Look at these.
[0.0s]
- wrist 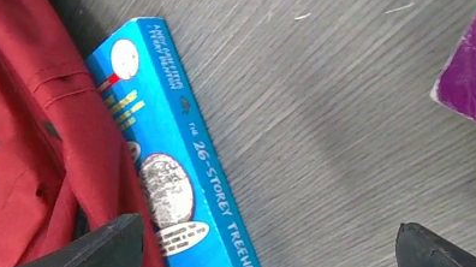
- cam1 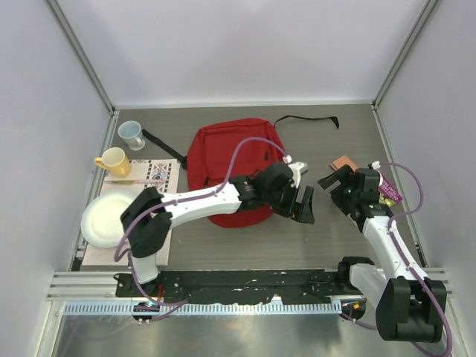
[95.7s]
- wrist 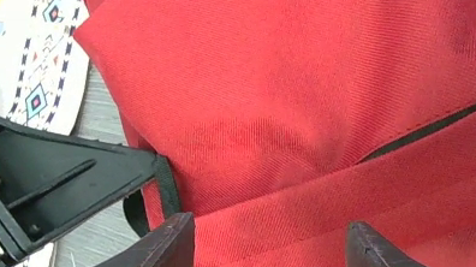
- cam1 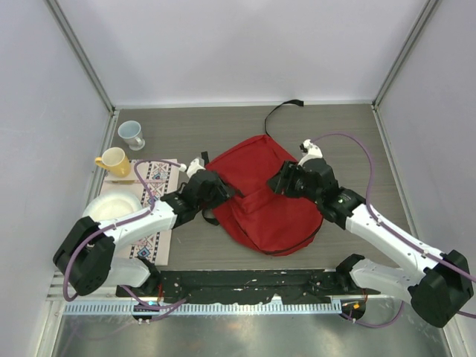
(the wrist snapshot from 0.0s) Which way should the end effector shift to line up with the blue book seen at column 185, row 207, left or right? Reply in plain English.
Hmm, left.
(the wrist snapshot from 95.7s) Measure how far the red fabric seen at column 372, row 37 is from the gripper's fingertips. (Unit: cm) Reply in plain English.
I'd put it at 9.3 centimeters.
